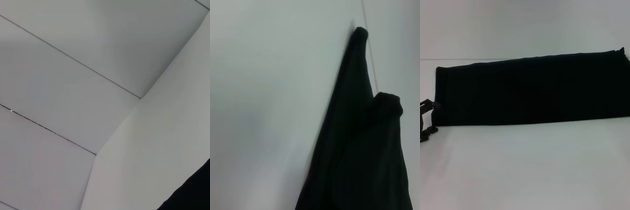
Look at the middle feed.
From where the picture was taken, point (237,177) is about 15.6 cm away.
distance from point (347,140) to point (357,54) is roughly 7.6 cm
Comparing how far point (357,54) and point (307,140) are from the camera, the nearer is point (307,140).
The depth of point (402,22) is 57.3 cm.
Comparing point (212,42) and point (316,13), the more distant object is point (316,13).
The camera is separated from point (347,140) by 28.9 cm.
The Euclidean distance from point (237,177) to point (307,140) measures 7.8 cm.
